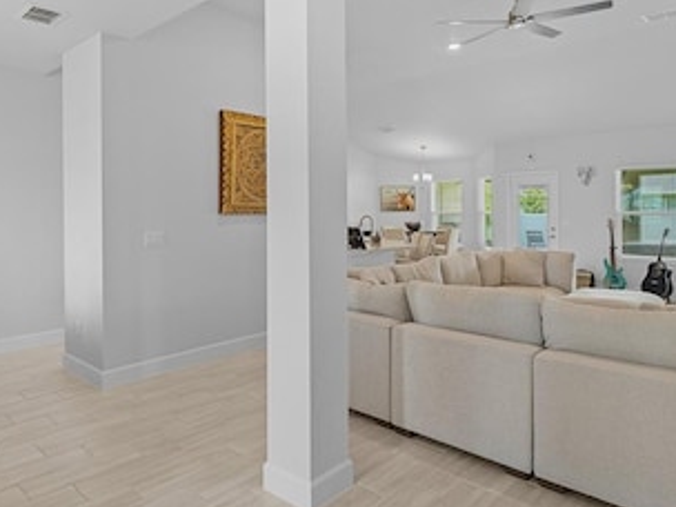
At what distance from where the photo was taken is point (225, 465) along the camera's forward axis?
276cm

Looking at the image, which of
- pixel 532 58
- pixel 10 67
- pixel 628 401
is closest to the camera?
pixel 628 401

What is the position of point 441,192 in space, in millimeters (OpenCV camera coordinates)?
(2284, -1454, 12051)

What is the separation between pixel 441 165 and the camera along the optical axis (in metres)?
11.9

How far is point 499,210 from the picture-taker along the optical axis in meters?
9.48

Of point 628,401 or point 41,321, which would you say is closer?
point 628,401

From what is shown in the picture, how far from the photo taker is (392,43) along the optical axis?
5.59 metres

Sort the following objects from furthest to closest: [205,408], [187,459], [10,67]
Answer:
[10,67]
[205,408]
[187,459]

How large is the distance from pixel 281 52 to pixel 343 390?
1.60 meters

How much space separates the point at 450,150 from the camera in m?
10.7

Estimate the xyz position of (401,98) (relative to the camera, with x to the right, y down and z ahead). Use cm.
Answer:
(98, -252, 836)

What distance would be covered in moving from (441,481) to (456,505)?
0.21m

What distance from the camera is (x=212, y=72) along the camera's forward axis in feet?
15.1

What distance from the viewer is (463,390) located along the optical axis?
2812 millimetres

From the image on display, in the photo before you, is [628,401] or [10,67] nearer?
[628,401]

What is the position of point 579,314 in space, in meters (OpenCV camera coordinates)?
(1.10, 0.27, 2.53)

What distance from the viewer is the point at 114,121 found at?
12.8 ft

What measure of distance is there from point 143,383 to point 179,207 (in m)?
1.44

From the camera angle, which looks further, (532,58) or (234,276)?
(532,58)

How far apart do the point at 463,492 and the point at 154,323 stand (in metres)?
2.73

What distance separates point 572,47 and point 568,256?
237cm

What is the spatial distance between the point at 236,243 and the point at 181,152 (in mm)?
993

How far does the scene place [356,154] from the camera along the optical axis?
1157 centimetres
